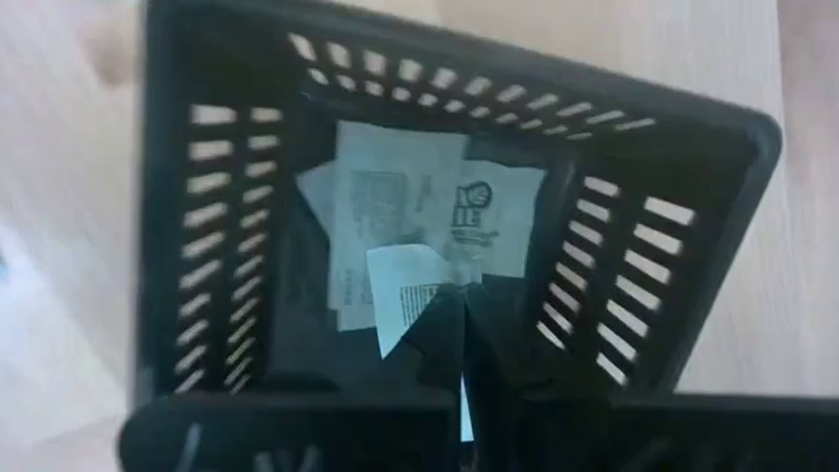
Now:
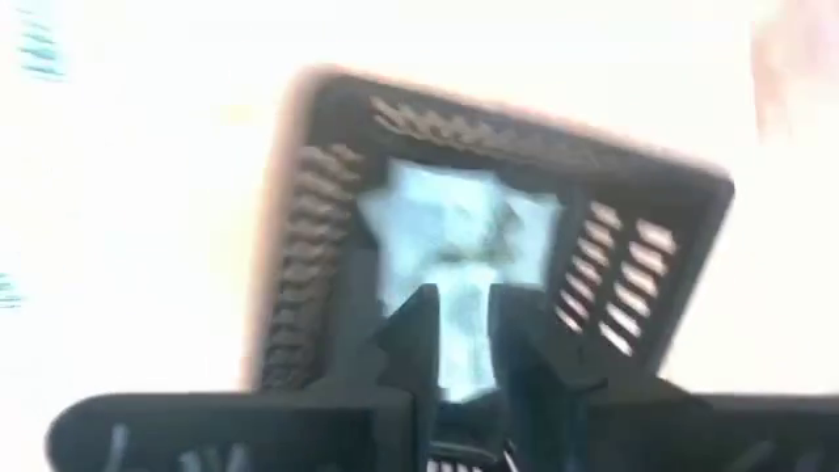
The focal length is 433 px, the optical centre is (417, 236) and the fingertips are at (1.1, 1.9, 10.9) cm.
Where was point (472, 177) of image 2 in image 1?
[438, 144]
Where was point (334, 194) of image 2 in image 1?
[254, 168]
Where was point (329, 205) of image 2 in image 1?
[246, 181]
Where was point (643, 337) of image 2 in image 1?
[650, 337]
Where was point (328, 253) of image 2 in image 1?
[255, 246]
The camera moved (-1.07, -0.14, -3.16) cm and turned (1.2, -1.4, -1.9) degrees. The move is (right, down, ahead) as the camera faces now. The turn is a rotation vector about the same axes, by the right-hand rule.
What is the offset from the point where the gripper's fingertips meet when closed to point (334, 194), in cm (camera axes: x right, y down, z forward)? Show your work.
In image 1: (254, 168)
Lens distortion: small
With the camera's turn undone = (254, 168) rotated by (-1.2, 1.4, 1.9) degrees = (269, 173)
Parallax in x = 269 - 334 = -65 px
Pixels from centre = 269 - 417 = -148 px
Depth = (focal length · move right - pixels from centre · move ahead) / parallax = (433 · (-1.07) - (-148) · (-3.16)) / (-65) = (-463.31 - 467.68) / (-65) = -930.99 / (-65) = 14.3 cm
Right of the camera = (x - centre x) · depth / focal length = (334 - 417) · 14.3 / 433 = -2.7 cm
Down from the camera = (y - centre y) · depth / focal length = (194 - 236) · 14.3 / 433 = -1.4 cm
Offset = (right, down, depth) - fingertips = (-2.7, -1.4, 14.3) - (1.1, 1.9, 10.9) = (-3.8, -3.3, 3.4) cm
Between the fingers? no
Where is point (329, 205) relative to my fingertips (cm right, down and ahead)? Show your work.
In image 1: (246, 181)
Lens distortion: small
With the camera's turn undone = (246, 181) rotated by (-1.2, 1.4, 1.9) degrees = (260, 185)
Parallax in x = 260 - 329 = -69 px
Pixels from centre = 260 - 417 = -157 px
Depth = (focal length · move right - pixels from centre · move ahead) / parallax = (433 · (-1.07) - (-157) · (-3.16)) / (-69) = (-463.31 - 496.12) / (-69) = -959.43 / (-69) = 13.9 cm
Right of the camera = (x - centre x) · depth / focal length = (329 - 417) · 13.9 / 433 = -2.8 cm
Down from the camera = (y - centre y) · depth / focal length = (205 - 236) · 13.9 / 433 = -1.0 cm
Offset = (right, down, depth) - fingertips = (-2.8, -1.0, 13.9) - (1.1, 1.9, 10.9) = (-3.9, -2.9, 3.0) cm
Between the fingers? no
